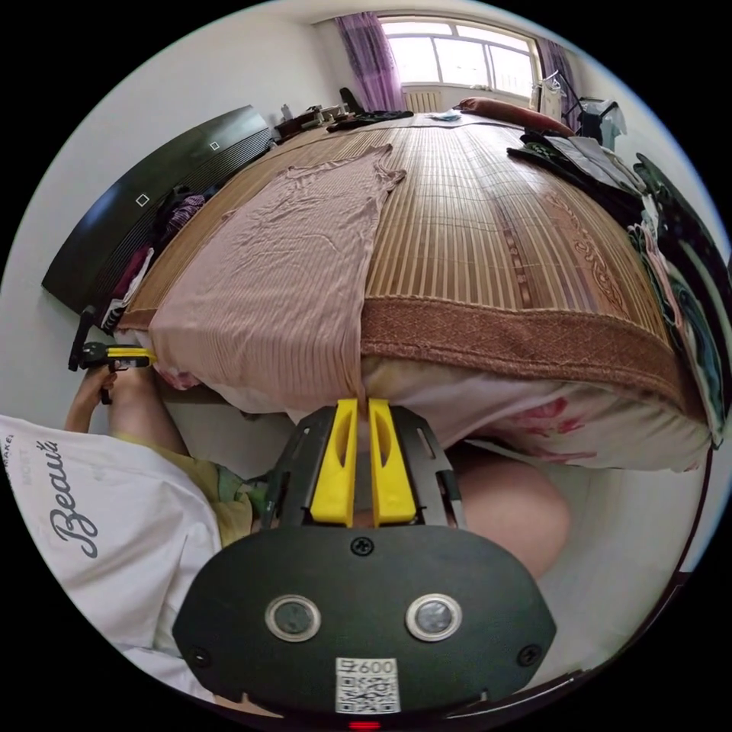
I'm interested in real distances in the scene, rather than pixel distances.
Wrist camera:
<question>dist pixel (241, 331) to pixel (440, 238)?</question>
<answer>29.8 cm</answer>
<question>dist pixel (268, 216) to pixel (236, 262)?</question>
<answer>16.3 cm</answer>
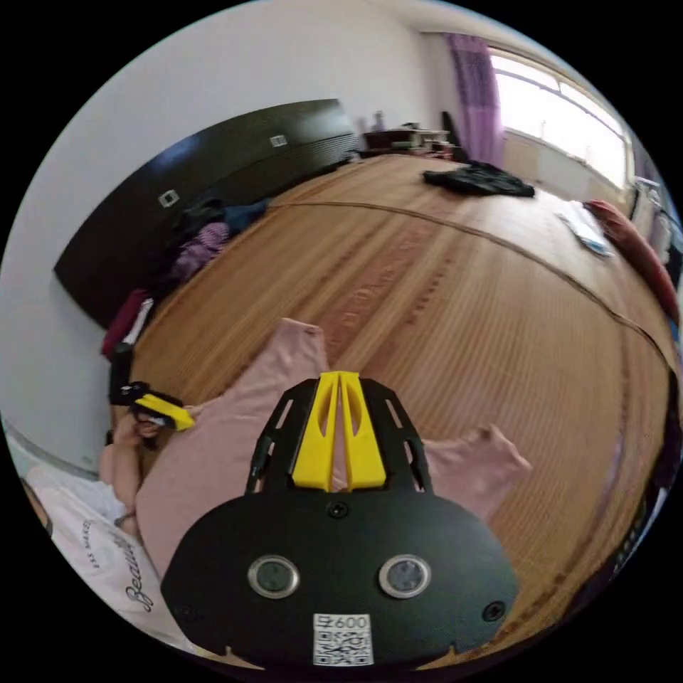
<question>dist pixel (466, 355) to pixel (220, 386)?</question>
<answer>44.2 cm</answer>
<question>dist pixel (217, 451) to pixel (422, 311)?</question>
<answer>43.2 cm</answer>
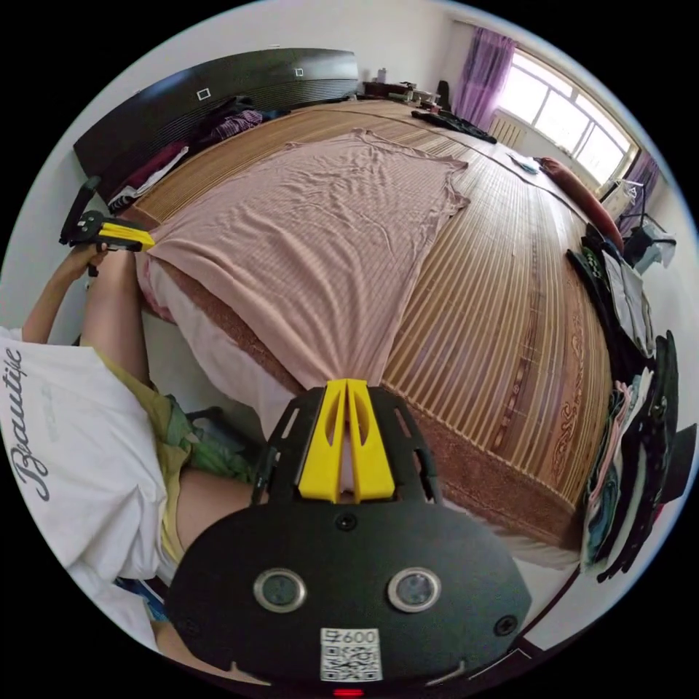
<question>dist pixel (509, 471) to pixel (507, 259)?</question>
<answer>37.6 cm</answer>
<question>dist pixel (504, 401) to pixel (433, 425)?</question>
<answer>11.4 cm</answer>
